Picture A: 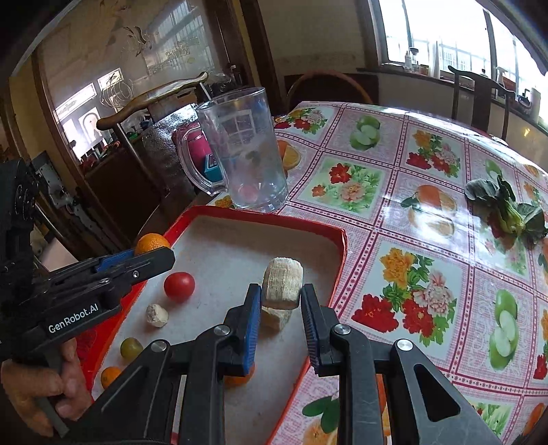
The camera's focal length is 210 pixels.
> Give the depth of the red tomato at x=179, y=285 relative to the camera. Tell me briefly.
Around 0.186 meters.
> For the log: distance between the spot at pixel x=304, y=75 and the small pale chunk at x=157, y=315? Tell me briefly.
They're about 1.794 meters apart.
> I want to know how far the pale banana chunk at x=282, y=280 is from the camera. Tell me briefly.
0.112 meters, roughly.
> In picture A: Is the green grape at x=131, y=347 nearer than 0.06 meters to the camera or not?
nope
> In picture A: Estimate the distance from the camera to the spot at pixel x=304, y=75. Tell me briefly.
1.309 meters or so.
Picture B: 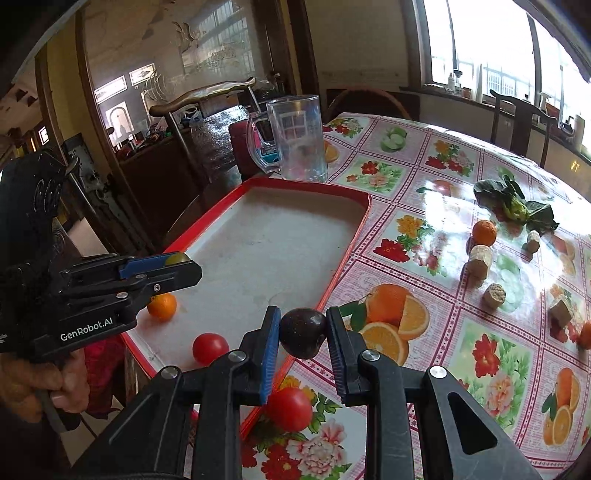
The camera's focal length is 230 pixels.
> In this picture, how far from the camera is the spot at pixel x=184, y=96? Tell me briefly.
I'd estimate 0.531 meters.
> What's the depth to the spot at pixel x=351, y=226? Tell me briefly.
Somewhere near 0.273 meters.
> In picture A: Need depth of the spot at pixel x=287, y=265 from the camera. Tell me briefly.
That's 0.119 meters.
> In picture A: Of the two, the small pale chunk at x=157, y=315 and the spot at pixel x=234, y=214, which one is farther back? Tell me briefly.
The spot at pixel x=234, y=214 is further away.
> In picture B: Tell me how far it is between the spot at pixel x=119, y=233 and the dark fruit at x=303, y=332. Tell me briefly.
I get 1.235 meters.
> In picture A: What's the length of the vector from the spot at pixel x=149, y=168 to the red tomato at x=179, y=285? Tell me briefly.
0.529 meters
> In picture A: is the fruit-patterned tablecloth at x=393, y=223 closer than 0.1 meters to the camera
nope
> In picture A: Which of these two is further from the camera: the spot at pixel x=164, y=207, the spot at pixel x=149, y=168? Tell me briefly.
the spot at pixel x=149, y=168
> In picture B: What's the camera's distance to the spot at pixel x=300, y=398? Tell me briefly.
Somewhere near 0.131 meters.
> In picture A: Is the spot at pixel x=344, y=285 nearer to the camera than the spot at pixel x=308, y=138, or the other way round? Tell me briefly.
The spot at pixel x=344, y=285 is nearer the lens.
